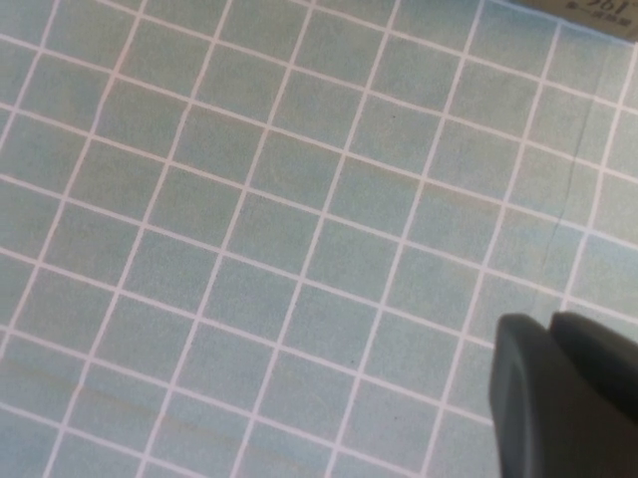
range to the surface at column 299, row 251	13.9 inches
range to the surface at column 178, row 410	13.3 inches
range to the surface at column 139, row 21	14.7 inches
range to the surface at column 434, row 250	13.9 inches
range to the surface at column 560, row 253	13.9 inches
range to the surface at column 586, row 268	13.8 inches
